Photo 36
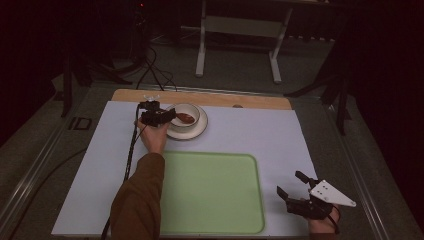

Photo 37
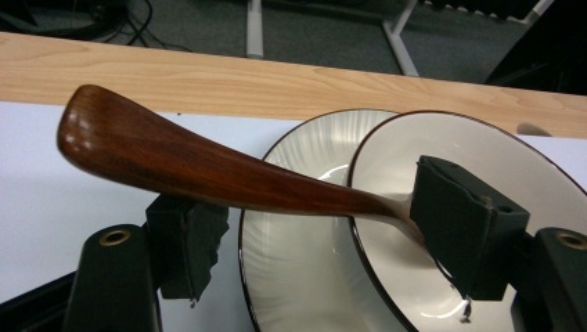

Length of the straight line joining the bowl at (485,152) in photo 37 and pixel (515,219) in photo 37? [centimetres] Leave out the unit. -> 8.9
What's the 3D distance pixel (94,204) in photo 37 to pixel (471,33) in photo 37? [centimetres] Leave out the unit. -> 233.0
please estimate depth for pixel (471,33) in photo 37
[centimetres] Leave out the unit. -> 191.3
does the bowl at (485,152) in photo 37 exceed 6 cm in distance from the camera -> Yes
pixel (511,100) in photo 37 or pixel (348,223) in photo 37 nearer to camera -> pixel (348,223) in photo 37
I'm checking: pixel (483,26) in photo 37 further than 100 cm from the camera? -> Yes
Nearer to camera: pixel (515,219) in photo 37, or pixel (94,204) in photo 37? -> pixel (515,219) in photo 37
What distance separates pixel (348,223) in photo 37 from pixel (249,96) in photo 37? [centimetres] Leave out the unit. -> 19.5
